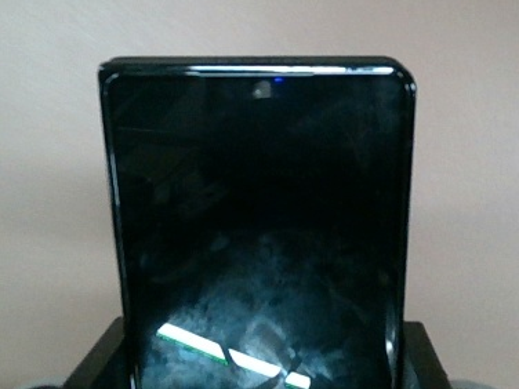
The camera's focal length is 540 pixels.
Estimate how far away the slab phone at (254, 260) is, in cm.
12.7
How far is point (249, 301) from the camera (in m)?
0.127
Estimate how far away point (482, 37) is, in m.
0.308
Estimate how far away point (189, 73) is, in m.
0.116
